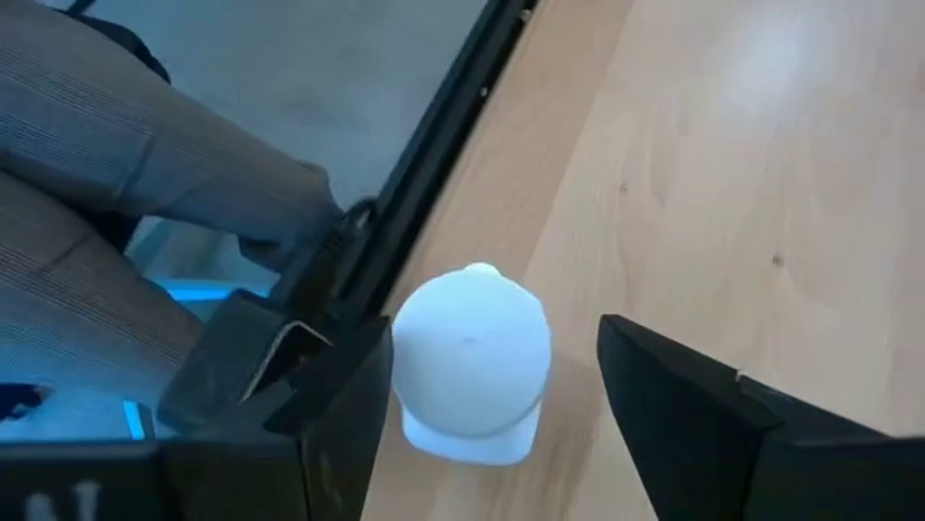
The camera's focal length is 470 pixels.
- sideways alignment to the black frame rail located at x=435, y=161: 2 cm to the left
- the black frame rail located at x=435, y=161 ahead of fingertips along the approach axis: 14 cm
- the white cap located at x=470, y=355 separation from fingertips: 1 cm
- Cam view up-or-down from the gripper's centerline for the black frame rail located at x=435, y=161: up
